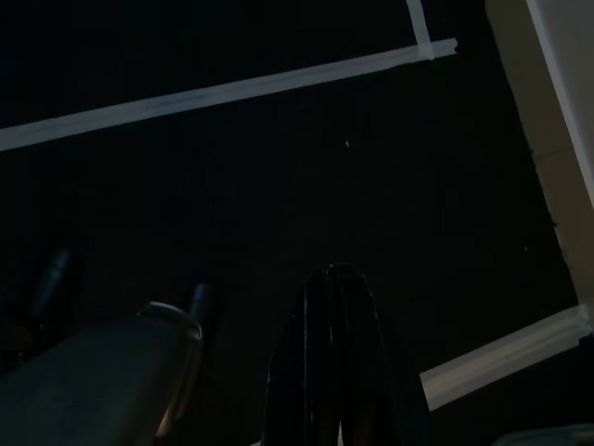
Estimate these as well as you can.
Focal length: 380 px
Q1. Estimate how far from the lens the surface at column 471, row 380 is. Use mm. No need to be exact. Tell me briefly.
A1. Its depth is about 649 mm.

Q2. Give me the depth of the surface at column 533, row 98. Use mm. No need to be exact. Tell me briefly.
A2. Approximately 687 mm.

Q3. Say the depth of the surface at column 224, row 327. Use mm. No need to be exact. Tell me briefly.
A3. 596 mm.

Q4. Is the surface at column 359, row 46 or the surface at column 355, row 431 the nearer one? Tell me briefly.
A4. The surface at column 355, row 431, I think.

Q5. Estimate the camera's range to the surface at column 64, row 268. Use mm. No need to be exact. Tell me briefly.
A5. Depth: 564 mm.

